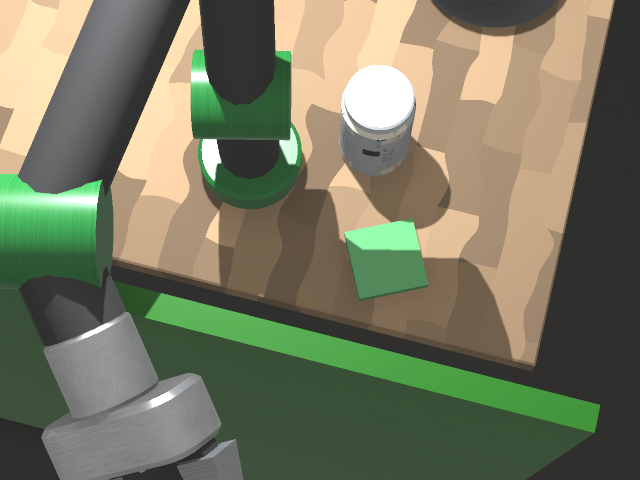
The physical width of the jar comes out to 0.2ft.
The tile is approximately 0.2ft in width.
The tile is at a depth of 4.3ft.
